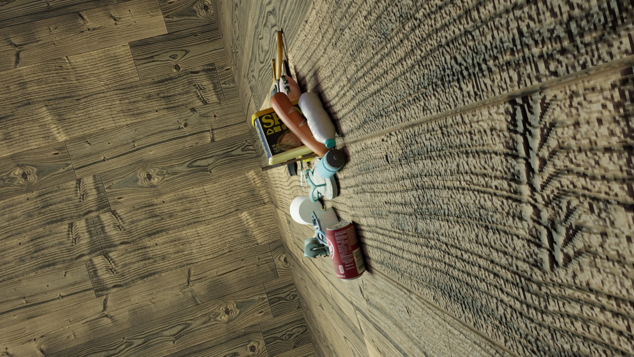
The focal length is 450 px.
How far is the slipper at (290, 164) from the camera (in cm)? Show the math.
Edge pixels: (277, 86), (285, 163)
Actual size across the line of sight ≈ 21.5 cm
Apparent size = sqrt((285 - 277)^2 + (163 - 86)^2) = 77 px
Distance = focal length * actual size / apparent size = 450 * 21.5 / 77 = 125.6 cm
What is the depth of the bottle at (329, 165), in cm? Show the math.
Edge pixels: (319, 175), (343, 151)
Actual size across the line of sight ≈ 6.8 cm
Apparent size = sqrt((343 - 319)^2 + (175 - 151)^2) = 34 px
Distance = focal length * actual size / apparent size = 450 * 6.8 / 34 = 90.0 cm
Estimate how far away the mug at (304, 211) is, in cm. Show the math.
Edge pixels: (308, 195), (293, 220)
Actual size across the line of sight ≈ 7.8 cm
Apparent size = sqrt((308 - 293)^2 + (220 - 195)^2) = 29 px
Distance = focal length * actual size / apparent size = 450 * 7.8 / 29 = 121.0 cm
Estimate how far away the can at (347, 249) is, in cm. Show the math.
Edge pixels: (337, 222), (353, 279)
Actual size across the line of sight ≈ 12.3 cm
Apparent size = sqrt((353 - 337)^2 + (279 - 222)^2) = 59 px
Distance = focal length * actual size / apparent size = 450 * 12.3 / 59 = 93.8 cm
